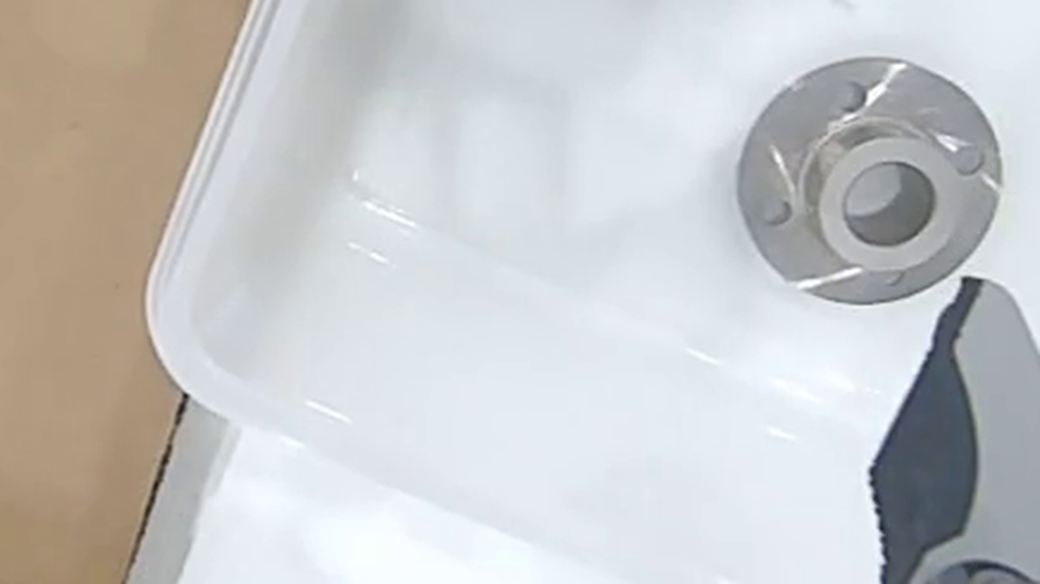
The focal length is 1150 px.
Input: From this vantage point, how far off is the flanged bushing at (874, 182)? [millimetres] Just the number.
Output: 241
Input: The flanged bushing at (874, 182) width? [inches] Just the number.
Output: 2.2
